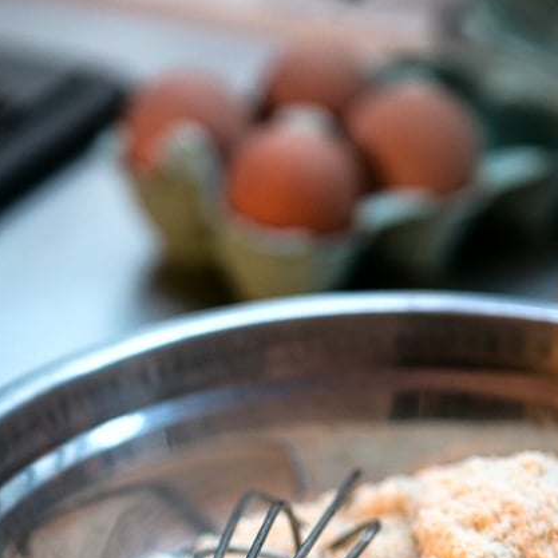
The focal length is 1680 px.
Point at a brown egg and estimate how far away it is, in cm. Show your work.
Pixel: (416, 137)
Edges: (348, 109), (477, 161)
Apparent span = sqrt((477 - 348)^2 + (161 - 109)^2) = 139 px
True span: about 5.3 cm
Depth = focal length * true span / apparent span = 1680 * 5.3 / 139 = 64.1 cm
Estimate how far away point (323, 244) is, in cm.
60.5
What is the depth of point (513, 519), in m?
0.434
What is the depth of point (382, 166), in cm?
64.2
